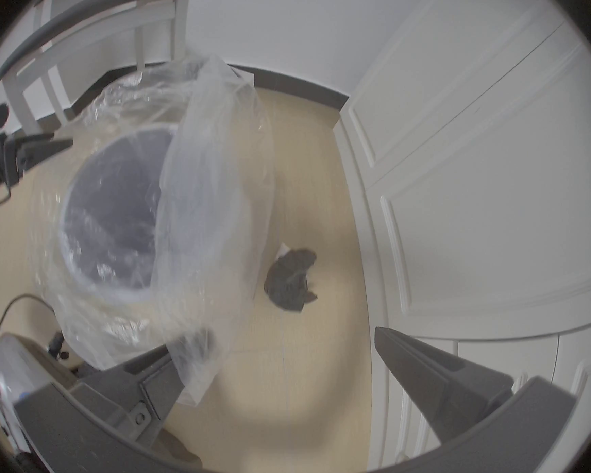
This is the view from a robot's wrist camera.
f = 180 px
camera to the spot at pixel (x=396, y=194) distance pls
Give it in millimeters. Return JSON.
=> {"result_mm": 393}
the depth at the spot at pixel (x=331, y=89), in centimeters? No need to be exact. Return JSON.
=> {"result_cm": 69}
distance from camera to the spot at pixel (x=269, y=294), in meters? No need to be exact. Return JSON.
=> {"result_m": 0.29}
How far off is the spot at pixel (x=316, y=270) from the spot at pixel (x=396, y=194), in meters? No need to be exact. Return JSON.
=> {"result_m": 0.28}
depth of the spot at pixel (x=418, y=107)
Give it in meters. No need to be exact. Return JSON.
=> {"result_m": 0.31}
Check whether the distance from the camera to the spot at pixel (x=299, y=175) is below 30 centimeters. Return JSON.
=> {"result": false}
